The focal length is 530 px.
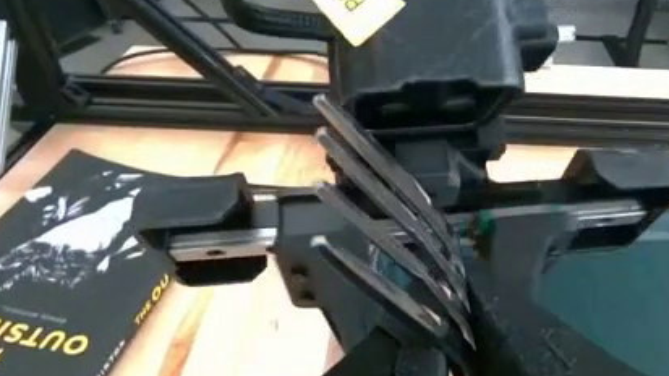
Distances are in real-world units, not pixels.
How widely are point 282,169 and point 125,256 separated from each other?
0.156m

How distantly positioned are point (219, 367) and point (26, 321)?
0.125 meters

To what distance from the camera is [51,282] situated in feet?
1.250

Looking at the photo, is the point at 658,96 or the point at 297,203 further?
the point at 658,96

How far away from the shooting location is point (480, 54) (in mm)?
132

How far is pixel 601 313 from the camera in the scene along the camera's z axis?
1.126 ft

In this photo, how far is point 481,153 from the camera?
0.549ft

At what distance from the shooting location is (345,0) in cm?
13.7

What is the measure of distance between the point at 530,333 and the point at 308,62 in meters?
0.606

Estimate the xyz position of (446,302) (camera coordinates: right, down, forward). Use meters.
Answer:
(0.018, 0.018, 0.081)

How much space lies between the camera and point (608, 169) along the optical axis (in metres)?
0.156

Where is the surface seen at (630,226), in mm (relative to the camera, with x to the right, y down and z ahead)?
(98, 13, 160)

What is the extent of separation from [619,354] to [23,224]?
436 mm

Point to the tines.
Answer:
[389, 243]

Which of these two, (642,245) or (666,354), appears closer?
(666,354)

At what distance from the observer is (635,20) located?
7.160 feet

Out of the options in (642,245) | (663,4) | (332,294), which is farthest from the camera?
(663,4)

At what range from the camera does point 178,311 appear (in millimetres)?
376
